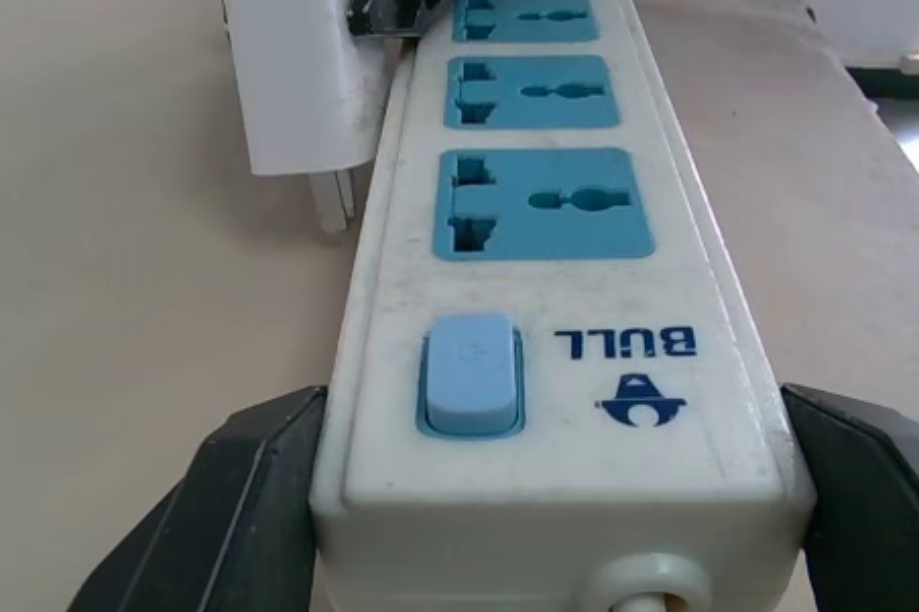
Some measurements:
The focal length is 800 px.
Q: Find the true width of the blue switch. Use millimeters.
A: 12 mm
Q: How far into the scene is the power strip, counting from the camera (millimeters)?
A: 94 mm
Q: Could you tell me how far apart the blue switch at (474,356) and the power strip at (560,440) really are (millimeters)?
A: 15 mm
